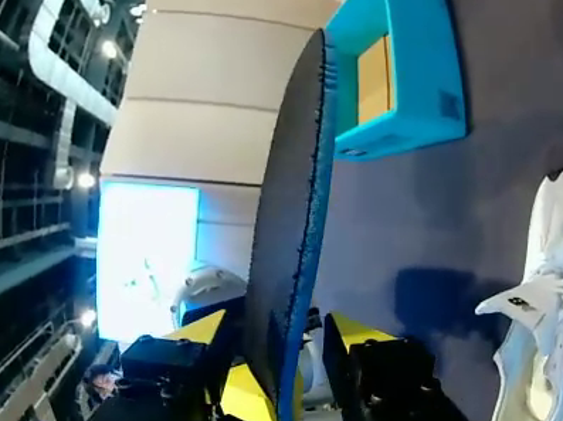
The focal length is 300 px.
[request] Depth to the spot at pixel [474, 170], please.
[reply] Estimated at 0.37 m.
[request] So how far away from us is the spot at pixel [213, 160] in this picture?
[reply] It's roughly 1.95 m from the lens.
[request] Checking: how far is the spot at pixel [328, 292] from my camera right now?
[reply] Looks like 0.86 m.
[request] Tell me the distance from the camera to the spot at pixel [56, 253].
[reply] The spot at pixel [56, 253] sits about 4.85 m away.
